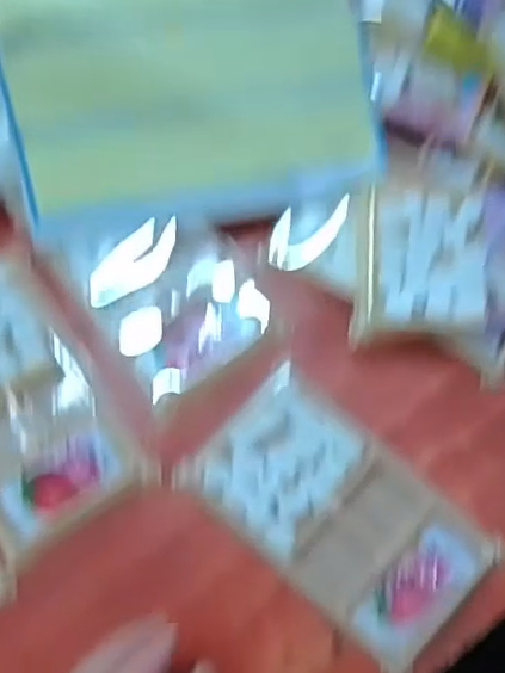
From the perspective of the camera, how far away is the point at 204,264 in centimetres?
36.5

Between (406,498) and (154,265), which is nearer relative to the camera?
(406,498)

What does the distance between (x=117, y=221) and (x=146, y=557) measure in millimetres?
165

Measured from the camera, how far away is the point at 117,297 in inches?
14.20

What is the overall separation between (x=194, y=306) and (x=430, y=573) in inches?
6.65

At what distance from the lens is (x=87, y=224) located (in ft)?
1.200

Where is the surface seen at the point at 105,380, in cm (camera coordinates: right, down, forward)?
(-7.1, 2.2, 35.1)

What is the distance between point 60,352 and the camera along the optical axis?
1.165ft

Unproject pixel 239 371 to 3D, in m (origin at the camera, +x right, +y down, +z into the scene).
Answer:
(-0.006, 0.018, 0.351)

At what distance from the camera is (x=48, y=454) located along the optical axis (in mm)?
339

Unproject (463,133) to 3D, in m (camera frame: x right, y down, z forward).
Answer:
(0.105, -0.100, 0.363)

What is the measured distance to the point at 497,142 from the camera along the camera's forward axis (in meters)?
0.359

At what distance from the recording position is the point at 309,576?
1.045 ft

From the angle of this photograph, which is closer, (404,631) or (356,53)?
(404,631)

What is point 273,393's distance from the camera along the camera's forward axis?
341mm

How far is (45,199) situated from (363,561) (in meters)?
0.229

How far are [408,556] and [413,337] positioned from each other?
10.1 cm

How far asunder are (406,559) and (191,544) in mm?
100

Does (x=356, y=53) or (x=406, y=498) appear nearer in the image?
(x=406, y=498)

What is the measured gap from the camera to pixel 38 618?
0.327 m

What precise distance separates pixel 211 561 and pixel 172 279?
0.138 metres
